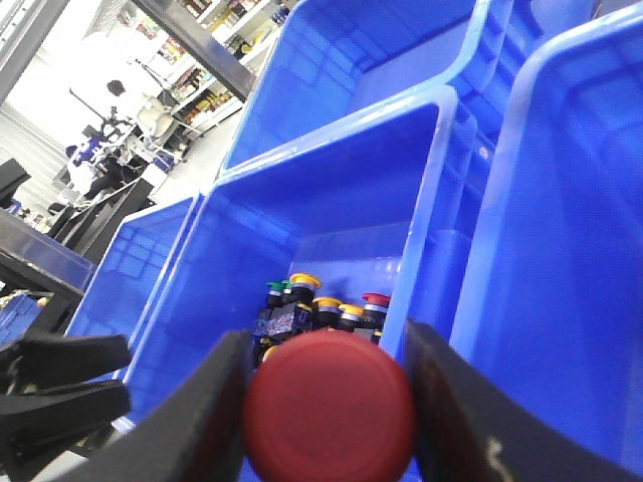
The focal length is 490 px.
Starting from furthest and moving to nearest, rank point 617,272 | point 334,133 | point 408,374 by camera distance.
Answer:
point 334,133 → point 617,272 → point 408,374

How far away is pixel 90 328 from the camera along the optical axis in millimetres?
1001

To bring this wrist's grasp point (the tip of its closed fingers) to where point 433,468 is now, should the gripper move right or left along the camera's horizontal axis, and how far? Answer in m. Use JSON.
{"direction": "right", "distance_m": 0.019}

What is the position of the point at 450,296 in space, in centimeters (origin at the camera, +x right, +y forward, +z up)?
(8.2, 30.9, -4.2)

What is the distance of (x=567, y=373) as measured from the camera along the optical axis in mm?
289

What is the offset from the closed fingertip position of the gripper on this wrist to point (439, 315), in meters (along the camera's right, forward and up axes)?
(0.071, 0.187, -0.021)

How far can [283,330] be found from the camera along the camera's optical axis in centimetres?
57.3

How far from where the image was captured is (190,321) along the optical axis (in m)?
0.646

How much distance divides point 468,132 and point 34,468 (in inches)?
13.28

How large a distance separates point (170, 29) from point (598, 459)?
135.8cm

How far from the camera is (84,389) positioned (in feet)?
0.933

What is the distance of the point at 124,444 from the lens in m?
0.071

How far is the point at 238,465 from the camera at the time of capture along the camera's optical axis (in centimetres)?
9.8

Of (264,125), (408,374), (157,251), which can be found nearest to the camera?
(408,374)

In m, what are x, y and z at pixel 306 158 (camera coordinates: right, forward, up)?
(-0.012, 0.512, 0.074)

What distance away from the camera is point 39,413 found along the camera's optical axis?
0.264 meters

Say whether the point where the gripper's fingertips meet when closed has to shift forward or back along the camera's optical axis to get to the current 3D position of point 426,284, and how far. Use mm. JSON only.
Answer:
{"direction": "forward", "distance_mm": 191}

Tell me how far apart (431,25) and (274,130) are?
0.910 ft

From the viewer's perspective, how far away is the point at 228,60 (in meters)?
1.319

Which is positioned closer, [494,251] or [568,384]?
[494,251]

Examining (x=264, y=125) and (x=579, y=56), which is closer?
(x=579, y=56)

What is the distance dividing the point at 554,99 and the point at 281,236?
0.481m

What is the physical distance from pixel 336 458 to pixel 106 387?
0.766 feet

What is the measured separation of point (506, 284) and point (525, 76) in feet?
0.438

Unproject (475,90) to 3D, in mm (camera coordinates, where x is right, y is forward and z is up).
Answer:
(117, 369, 103)

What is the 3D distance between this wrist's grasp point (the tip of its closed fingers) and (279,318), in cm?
48.4

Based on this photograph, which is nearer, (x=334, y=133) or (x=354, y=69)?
(x=334, y=133)
